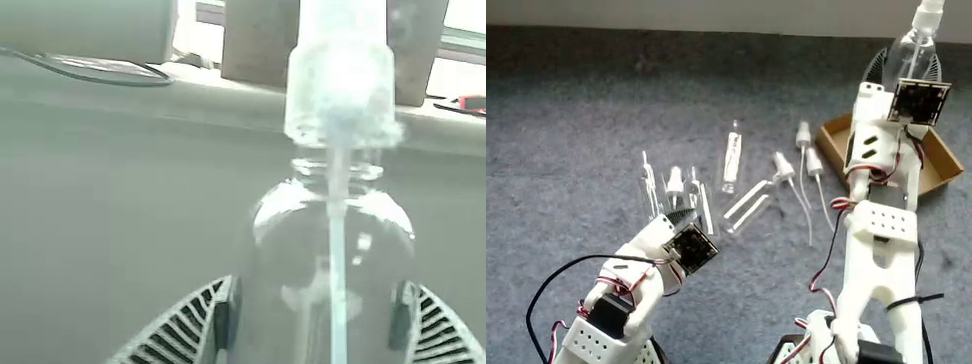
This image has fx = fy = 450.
In this image, the depth of the surface at (94, 322) is roughly 416 mm.
The range from the camera to the surface at (200, 209) is 391 mm.
In camera coordinates, the surface at (253, 83) has a depth of 360 mm.
The depth of the surface at (198, 206) is 391 mm.
Between the surface at (198, 206) and the surface at (50, 83), the distance is 145 mm.
The camera sees the surface at (241, 197) at a depth of 390 mm.
The surface at (50, 83) has a depth from the camera of 330 mm.
